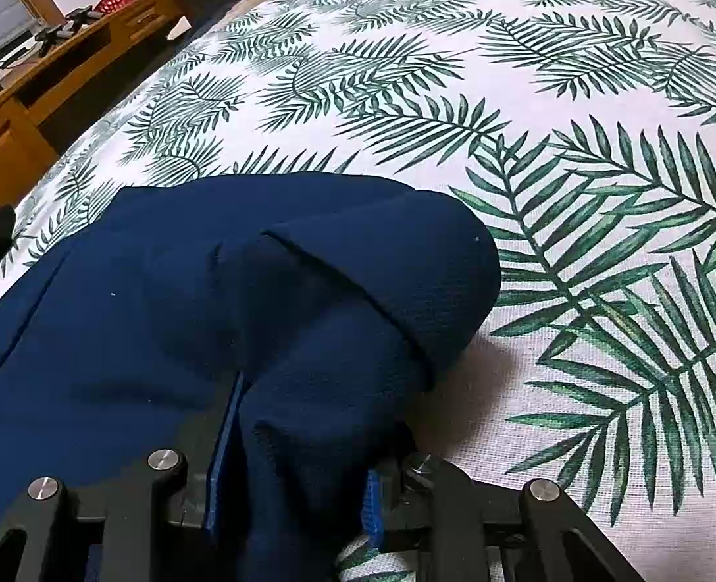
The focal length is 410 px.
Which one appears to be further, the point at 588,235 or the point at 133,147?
the point at 133,147

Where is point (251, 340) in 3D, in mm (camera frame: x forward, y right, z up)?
(107, -28, -13)

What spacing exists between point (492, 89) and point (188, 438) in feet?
0.772

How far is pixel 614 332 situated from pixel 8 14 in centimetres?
207.1

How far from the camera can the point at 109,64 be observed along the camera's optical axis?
1119 mm

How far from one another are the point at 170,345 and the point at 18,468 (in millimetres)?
96

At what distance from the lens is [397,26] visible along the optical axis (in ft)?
1.137

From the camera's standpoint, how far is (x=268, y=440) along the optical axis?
0.088 metres

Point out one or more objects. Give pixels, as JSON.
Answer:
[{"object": "garment", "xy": [142, 335]}]

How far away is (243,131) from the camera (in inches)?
11.33

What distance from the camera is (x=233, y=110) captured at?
32.9cm

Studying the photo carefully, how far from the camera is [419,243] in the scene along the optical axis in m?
0.101

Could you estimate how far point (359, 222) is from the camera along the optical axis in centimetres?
10.6

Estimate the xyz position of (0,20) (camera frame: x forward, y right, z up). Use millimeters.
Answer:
(911, -1411, 1142)

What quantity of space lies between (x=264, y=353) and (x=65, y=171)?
1.936 feet

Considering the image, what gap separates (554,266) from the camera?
0.433 feet

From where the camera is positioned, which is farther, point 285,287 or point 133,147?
point 133,147

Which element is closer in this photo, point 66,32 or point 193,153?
point 193,153
